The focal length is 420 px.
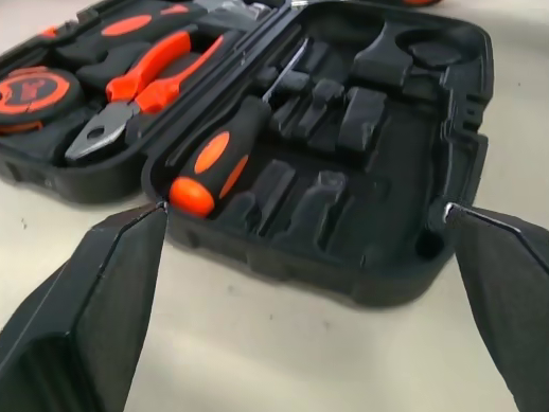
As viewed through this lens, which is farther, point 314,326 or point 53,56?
point 53,56

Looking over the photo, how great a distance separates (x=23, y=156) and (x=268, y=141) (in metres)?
0.127

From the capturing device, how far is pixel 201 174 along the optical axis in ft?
0.645

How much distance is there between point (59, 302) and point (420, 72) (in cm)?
26.5

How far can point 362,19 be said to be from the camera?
309 millimetres

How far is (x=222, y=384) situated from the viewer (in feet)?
0.518

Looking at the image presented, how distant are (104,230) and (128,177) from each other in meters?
0.139

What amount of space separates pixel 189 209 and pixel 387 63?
6.61 inches

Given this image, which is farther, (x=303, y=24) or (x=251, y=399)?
(x=303, y=24)

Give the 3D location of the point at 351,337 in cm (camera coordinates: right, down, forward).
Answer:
(3.1, 5.3, 17.0)

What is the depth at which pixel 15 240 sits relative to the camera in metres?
0.207

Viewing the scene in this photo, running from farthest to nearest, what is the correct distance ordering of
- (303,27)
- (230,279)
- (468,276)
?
(303,27) > (230,279) > (468,276)

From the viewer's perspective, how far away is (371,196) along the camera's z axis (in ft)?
0.700

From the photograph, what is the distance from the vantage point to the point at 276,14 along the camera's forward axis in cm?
31.0

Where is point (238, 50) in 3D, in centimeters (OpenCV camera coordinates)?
(-2.3, -10.2, 27.0)

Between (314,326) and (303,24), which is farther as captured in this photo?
(303,24)

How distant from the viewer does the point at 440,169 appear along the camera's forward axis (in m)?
0.208

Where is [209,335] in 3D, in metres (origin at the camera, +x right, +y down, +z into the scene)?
(-0.027, 0.053, 0.172)

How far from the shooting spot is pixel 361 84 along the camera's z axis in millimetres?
270

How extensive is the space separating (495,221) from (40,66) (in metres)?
0.299

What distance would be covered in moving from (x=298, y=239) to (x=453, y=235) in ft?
0.262

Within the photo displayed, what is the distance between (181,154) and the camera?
21.0 centimetres

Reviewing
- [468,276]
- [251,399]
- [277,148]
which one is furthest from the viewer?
[277,148]
